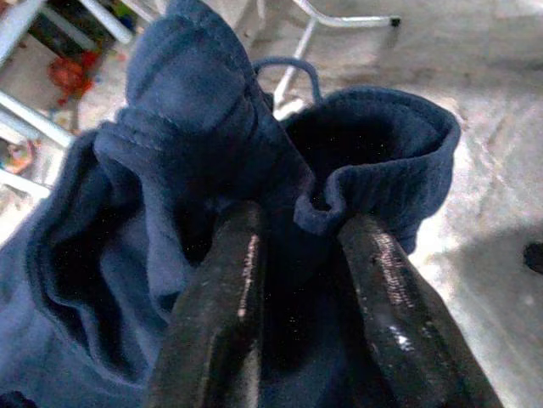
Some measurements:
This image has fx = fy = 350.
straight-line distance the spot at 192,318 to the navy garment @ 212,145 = 49 millimetres.
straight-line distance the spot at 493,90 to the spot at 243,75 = 922 millimetres.
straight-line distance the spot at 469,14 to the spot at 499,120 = 345 millimetres.
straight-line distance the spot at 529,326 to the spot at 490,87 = 542 millimetres.
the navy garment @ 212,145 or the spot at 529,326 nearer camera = The navy garment @ 212,145.
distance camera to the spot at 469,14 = 915 millimetres.
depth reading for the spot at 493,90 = 812 millimetres.
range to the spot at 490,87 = 816 millimetres.
